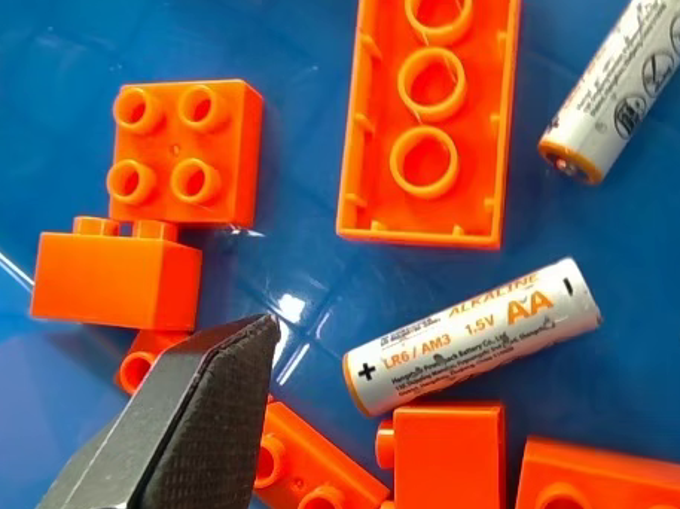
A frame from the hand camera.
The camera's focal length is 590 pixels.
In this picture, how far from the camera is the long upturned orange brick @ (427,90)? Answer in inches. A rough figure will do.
5 in.
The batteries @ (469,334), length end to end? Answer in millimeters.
51 mm.
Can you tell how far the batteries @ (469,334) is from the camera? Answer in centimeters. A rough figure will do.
11 cm.
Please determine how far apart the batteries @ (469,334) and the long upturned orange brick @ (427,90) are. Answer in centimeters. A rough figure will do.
5 cm.
